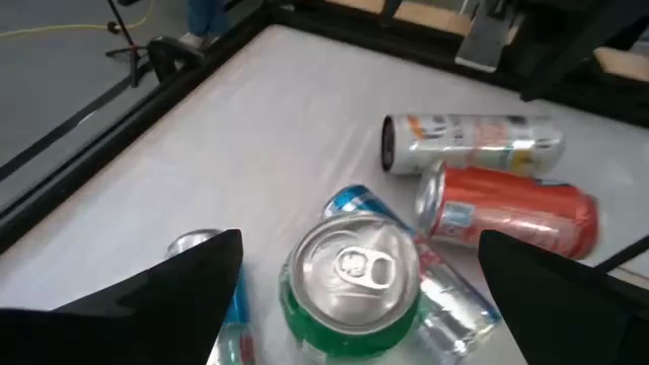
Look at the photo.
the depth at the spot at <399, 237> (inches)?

The spot at <399, 237> sits about 5.6 inches away.

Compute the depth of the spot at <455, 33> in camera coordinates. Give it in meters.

About 0.463 meters from the camera.

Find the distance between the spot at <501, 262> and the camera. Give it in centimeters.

9.3 centimeters from the camera.

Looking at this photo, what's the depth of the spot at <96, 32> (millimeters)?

1955 millimeters from the camera.

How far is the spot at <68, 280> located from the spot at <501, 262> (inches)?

I'd say 11.7 inches.

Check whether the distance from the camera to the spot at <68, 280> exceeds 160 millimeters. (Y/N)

Y

